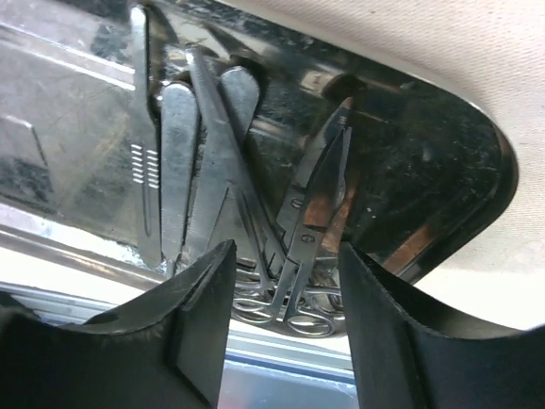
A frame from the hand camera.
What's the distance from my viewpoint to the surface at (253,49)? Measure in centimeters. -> Roughly 8.8 centimeters from the viewpoint.
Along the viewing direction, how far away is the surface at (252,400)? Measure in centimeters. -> 37.7 centimeters, roughly.
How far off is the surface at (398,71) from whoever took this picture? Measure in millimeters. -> Approximately 83 millimeters.
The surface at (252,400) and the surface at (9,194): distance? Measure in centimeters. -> Somewhere around 30.7 centimeters.
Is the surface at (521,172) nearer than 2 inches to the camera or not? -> Nope.
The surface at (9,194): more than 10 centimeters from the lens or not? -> Yep.
